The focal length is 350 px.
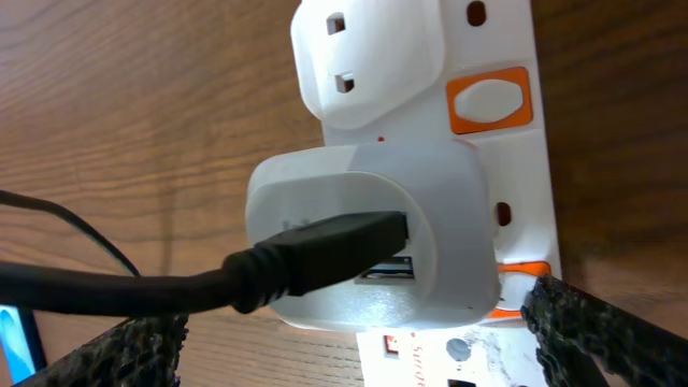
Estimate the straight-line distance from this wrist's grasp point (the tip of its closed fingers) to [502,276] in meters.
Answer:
0.047

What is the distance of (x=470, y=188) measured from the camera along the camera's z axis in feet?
0.236

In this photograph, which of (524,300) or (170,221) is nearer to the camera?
(524,300)

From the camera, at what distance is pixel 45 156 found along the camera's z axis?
0.267m

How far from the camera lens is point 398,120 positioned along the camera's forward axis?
10.3cm

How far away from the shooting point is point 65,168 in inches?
10.09

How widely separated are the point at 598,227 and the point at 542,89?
46 millimetres

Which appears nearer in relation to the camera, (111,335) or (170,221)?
(111,335)

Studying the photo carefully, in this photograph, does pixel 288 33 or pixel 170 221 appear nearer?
pixel 288 33

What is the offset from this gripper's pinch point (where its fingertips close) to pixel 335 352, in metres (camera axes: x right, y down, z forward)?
(-0.002, 0.040, 0.067)

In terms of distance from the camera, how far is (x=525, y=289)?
0.321ft

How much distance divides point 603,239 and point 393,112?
0.246 feet

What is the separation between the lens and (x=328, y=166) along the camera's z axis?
83 mm

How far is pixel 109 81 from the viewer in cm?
21.4

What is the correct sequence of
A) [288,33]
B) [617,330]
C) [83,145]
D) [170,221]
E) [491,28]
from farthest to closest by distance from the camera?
[83,145]
[170,221]
[288,33]
[491,28]
[617,330]

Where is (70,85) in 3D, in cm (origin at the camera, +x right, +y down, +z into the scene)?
(-18.5, -7.3, 23.6)

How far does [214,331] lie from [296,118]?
13.4 centimetres

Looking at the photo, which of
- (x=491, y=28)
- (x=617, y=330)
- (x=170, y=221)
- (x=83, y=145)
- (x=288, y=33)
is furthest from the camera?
(x=83, y=145)

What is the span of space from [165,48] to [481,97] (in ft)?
0.555

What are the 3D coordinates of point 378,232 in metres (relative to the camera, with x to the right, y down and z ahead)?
(0.007, 0.007, 0.062)

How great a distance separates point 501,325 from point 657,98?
0.076 metres

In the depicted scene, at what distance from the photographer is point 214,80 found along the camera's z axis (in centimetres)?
17.3

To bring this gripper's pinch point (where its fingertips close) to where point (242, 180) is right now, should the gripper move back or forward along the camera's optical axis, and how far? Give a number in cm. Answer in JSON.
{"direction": "forward", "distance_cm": 7.9}

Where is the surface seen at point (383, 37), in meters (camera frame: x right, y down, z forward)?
(0.012, -0.044, 0.099)

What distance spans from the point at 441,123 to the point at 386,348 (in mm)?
77

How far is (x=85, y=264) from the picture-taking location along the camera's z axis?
0.263 m

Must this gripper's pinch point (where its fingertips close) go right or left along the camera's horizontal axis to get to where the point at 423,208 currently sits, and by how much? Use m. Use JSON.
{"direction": "right", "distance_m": 0.017}
